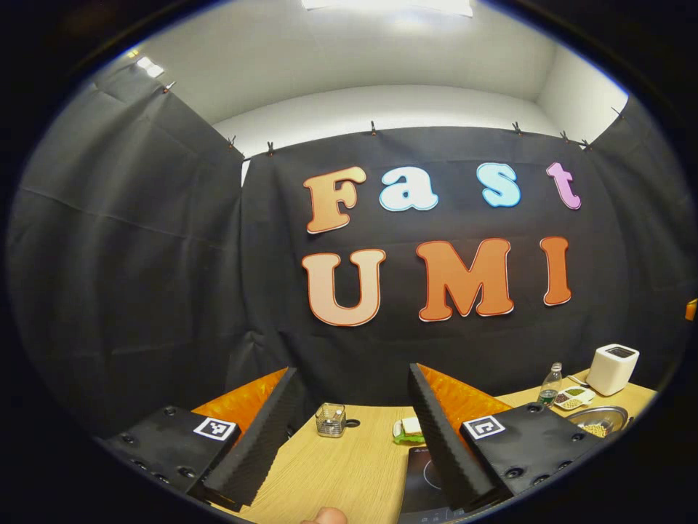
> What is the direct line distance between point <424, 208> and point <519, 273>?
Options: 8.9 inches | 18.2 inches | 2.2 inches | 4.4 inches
18.2 inches
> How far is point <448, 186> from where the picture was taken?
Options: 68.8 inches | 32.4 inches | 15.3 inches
32.4 inches
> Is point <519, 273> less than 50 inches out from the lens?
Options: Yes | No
Yes
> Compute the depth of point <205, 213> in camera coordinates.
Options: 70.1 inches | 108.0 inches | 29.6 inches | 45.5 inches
29.6 inches
